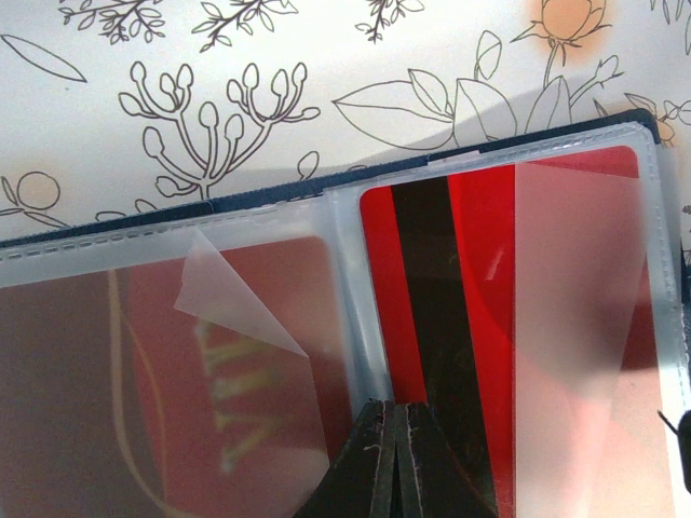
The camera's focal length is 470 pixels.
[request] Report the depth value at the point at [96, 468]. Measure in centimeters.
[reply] 8.0 cm.
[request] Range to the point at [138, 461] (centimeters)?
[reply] 8.1 cm.
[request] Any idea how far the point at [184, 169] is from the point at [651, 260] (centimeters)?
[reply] 9.3 cm.
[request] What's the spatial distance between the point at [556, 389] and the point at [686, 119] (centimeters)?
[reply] 7.6 cm.
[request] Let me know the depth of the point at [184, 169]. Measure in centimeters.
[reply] 9.2 cm.
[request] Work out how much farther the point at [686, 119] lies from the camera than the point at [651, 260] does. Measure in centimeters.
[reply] 2.1 cm.
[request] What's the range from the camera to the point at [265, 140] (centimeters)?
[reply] 9.3 cm.
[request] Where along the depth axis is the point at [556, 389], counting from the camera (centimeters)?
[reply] 9.1 cm.
